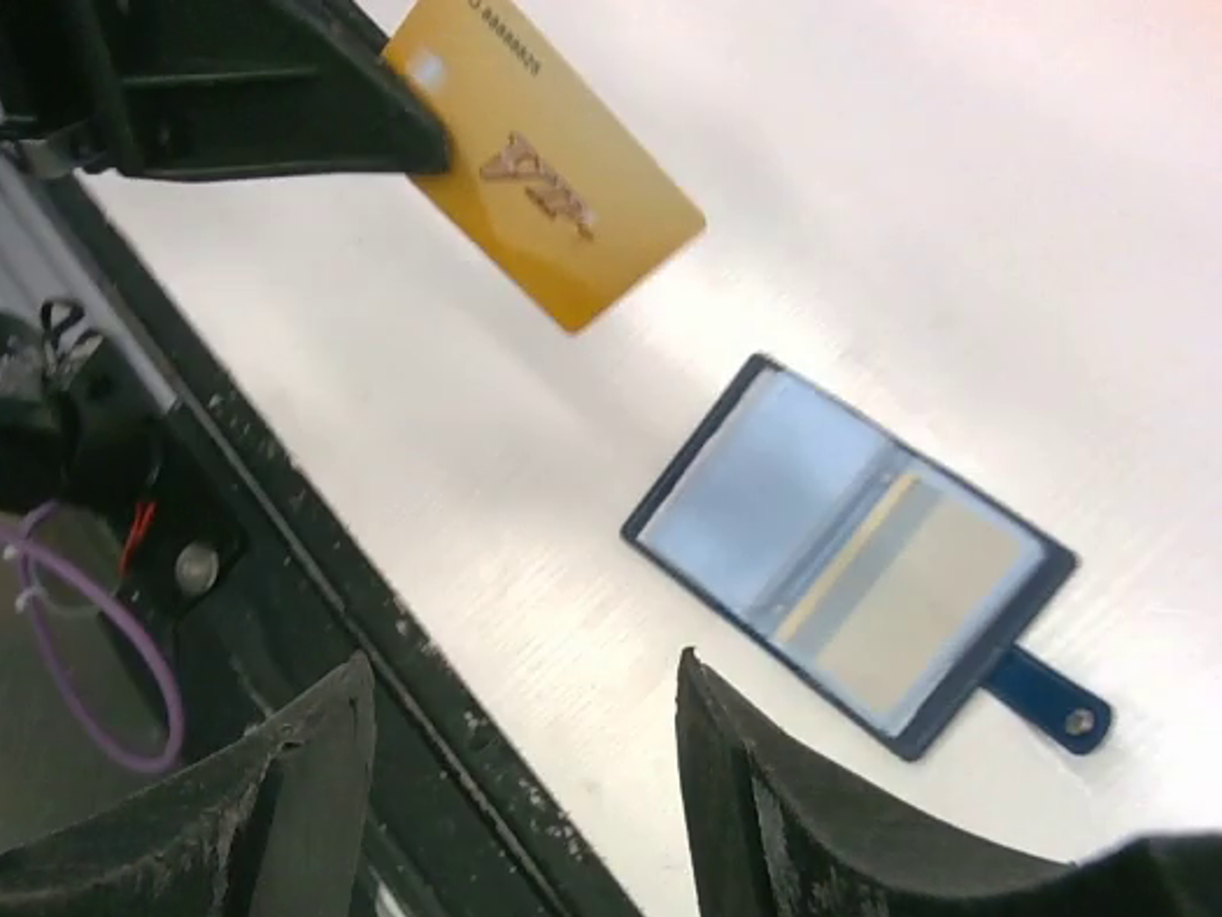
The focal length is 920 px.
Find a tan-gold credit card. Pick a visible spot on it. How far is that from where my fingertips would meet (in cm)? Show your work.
Where the fingertips would meet: at (522, 684), depth ≈ 14.9 cm
Tan-gold credit card: at (550, 185), depth ≈ 23.0 cm
Forward = object depth − fingertip depth = 23.0 − 14.9 = 8.1 cm
Right of the fingertips ≈ 0.4 cm
Down from the fingertips ≈ -11.5 cm
Straight-line distance = √(forward² + right² + down²) = √(8.1² + 0.4² + (-11.5)²) = 14.1 cm
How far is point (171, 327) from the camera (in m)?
0.557
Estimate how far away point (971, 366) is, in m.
0.375
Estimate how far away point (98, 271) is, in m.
0.589
